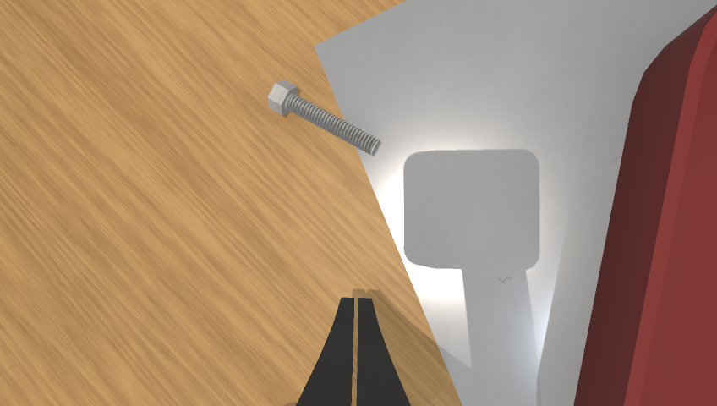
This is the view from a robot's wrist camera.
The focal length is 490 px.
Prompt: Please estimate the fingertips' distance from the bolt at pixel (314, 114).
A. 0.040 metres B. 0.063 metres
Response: B

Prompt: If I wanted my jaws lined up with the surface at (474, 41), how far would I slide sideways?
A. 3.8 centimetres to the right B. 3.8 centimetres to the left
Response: A

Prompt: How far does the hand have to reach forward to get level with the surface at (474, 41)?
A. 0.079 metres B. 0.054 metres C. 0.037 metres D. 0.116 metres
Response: C

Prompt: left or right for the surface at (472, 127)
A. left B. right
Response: B

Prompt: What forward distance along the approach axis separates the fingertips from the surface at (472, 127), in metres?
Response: 0.028 metres

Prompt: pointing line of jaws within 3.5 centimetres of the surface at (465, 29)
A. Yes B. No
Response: B

